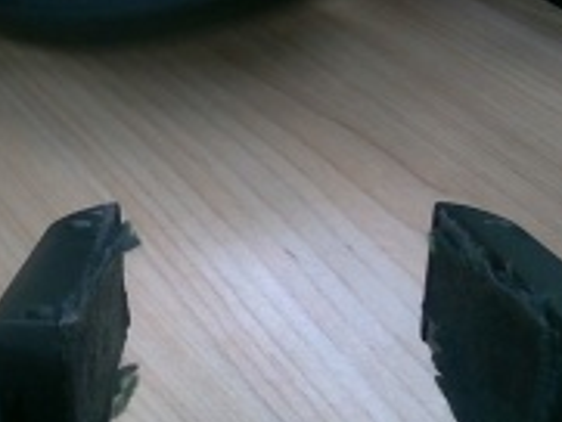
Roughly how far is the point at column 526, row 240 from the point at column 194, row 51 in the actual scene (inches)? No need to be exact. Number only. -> 7
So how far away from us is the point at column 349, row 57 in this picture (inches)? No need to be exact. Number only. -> 9
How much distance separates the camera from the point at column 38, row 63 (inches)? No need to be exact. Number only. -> 10
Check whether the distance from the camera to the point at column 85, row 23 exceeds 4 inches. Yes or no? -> Yes.
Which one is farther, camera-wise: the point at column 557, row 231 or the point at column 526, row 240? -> point at column 557, row 231
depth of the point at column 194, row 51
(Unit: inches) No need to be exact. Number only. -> 10
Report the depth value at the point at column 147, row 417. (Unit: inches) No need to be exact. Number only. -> 7
